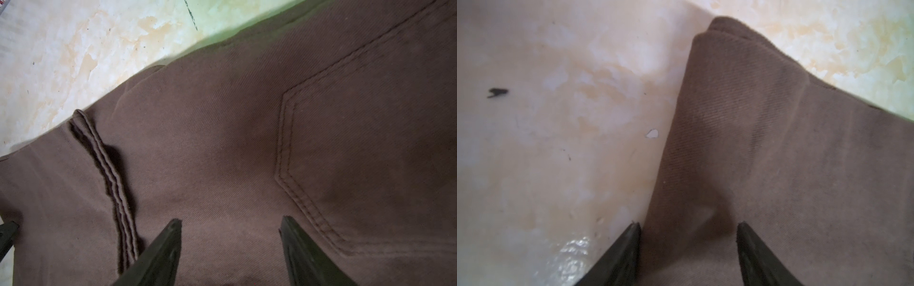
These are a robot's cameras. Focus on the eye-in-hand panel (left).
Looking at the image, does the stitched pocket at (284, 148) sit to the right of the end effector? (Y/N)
Y

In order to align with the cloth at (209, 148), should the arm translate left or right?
left

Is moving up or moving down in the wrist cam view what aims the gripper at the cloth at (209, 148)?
up

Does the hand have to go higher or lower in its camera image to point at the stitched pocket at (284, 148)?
up

